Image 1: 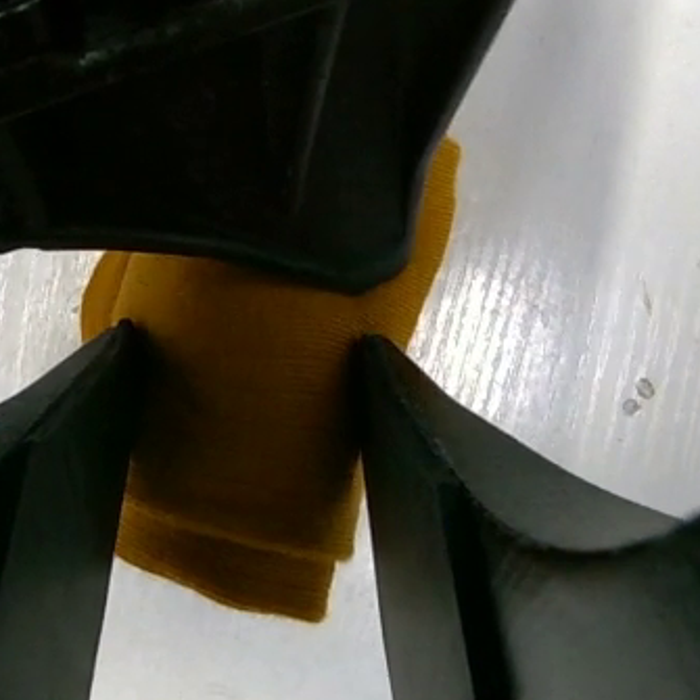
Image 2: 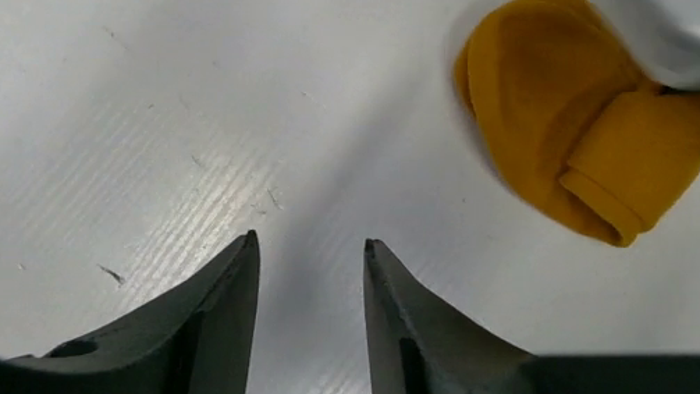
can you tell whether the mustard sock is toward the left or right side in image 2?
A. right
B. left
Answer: A
